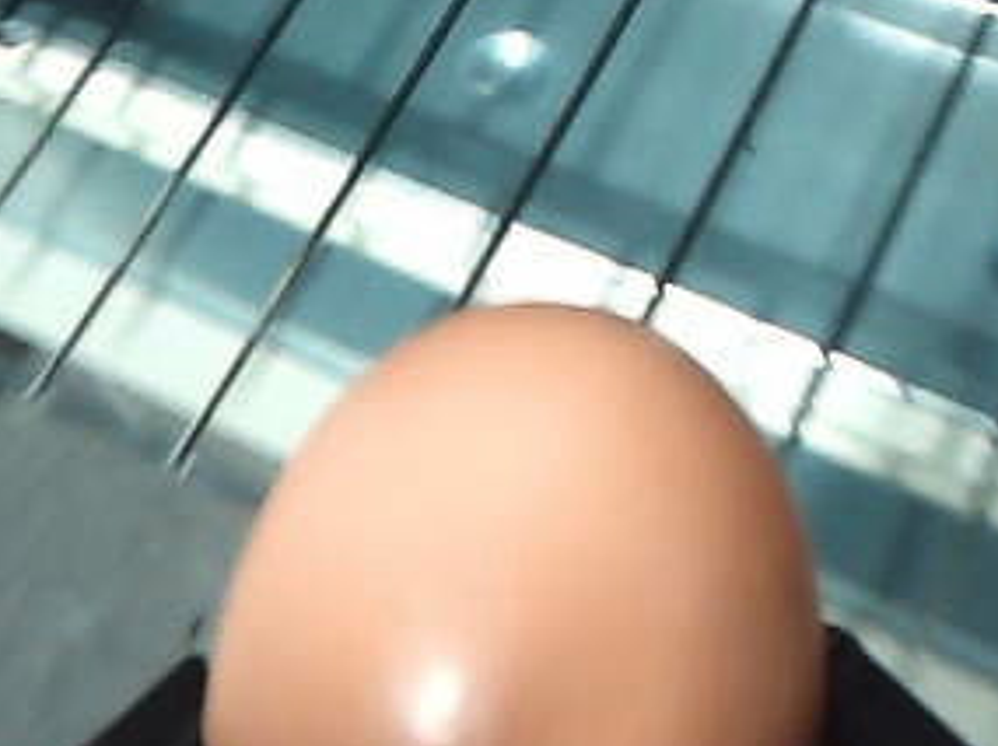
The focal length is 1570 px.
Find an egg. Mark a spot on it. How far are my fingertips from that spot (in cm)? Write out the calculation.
Where the fingertips would meet: at (516, 693), depth ≈ 12.3 cm
Egg: at (520, 660), depth ≈ 9.4 cm
Forward = object depth - fingertip depth = 9.4 - 12.3 = -2.9 cm
Right of the fingertips ≈ 0.0 cm
Down from the fingertips ≈ -0.9 cm
Straight-line distance = √(forward² + right² + down²) = √((-2.9)² + 0.0² + (-0.9)²) = 3.0 cm
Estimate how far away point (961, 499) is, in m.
0.23
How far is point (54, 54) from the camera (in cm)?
27.7
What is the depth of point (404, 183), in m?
0.27
